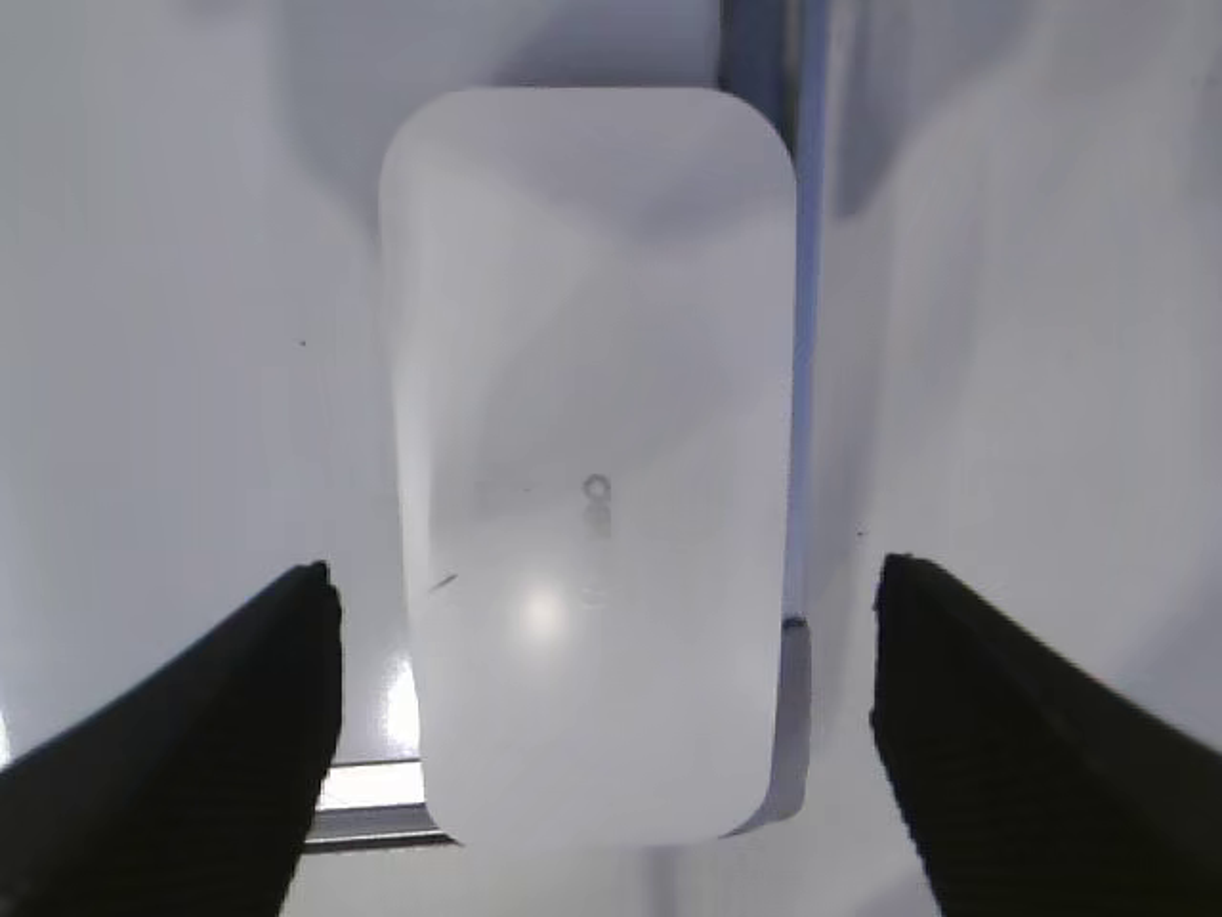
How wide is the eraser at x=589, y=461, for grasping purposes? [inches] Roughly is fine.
approximately 2 inches

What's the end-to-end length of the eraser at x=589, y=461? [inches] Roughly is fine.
approximately 5 inches

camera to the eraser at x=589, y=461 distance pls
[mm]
approximately 143 millimetres

